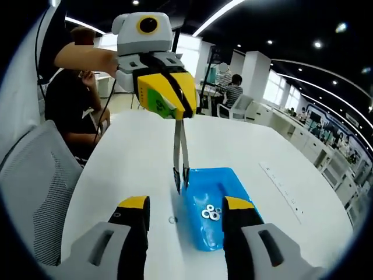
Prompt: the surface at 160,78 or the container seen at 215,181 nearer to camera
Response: surface at 160,78

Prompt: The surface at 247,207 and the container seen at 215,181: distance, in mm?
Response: 213

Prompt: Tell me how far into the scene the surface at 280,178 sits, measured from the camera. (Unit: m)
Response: 0.346

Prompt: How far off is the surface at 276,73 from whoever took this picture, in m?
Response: 3.720

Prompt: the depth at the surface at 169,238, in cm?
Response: 16.2

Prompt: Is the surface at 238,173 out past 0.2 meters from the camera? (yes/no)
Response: Yes.

